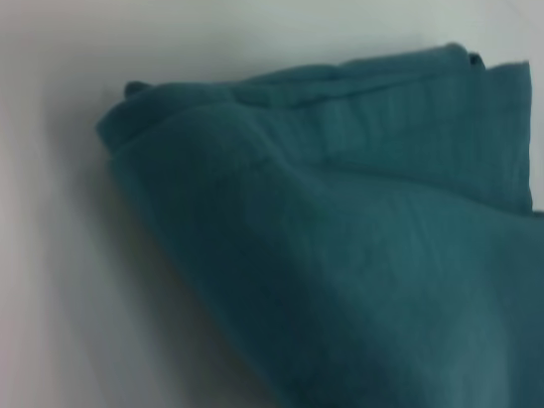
1. how far the surface at [246, 76] from the surface at [197, 338]
0.100 meters
2. Distance from camera: which is greater, the surface at [11, 7] or the surface at [197, 338]?
the surface at [197, 338]
3. From the camera's point of view, which is nearer: the surface at [10, 327] or the surface at [246, 76]?
the surface at [10, 327]
4. In this photo, does the surface at [136, 304] lie less than 0.08 meters from the point the shot was taken from? Write 1 for yes and 0 for no.
0
5. Give me the depth of the surface at [122, 11].
0.190 meters
